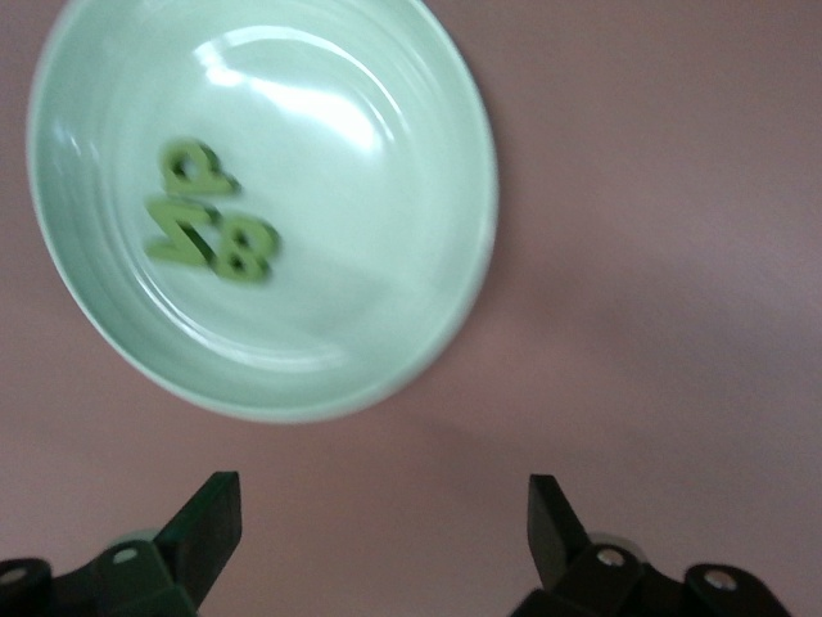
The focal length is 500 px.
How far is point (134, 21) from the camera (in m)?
0.20
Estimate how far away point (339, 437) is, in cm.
25.9
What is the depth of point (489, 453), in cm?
25.2
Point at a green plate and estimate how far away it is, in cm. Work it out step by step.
Location: (437, 116)
Opposite edges: (36, 211), (496, 211)
Size in the image = 496 − 36 = 460 px
True size ≈ 19.9 cm
Depth = focal length × true size / size in the image = 500 × 19.9 / 460 = 21.6 cm
